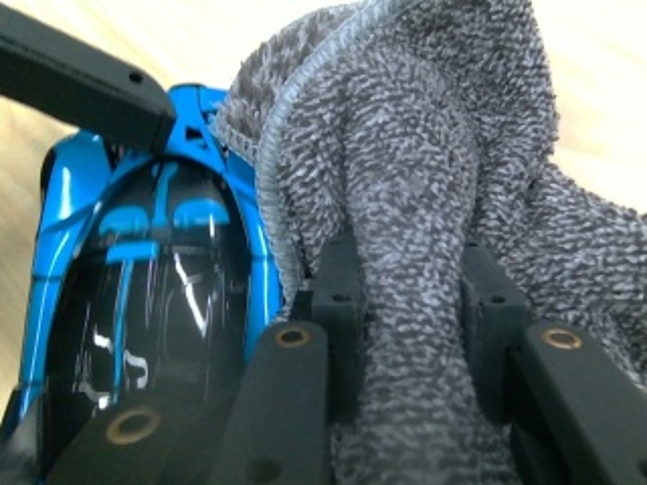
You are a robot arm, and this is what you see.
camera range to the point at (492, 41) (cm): 9
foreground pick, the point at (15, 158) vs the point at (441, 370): point at (441, 370)
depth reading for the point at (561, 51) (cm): 14
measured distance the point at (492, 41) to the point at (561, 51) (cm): 7
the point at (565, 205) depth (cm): 8
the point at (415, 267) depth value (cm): 7
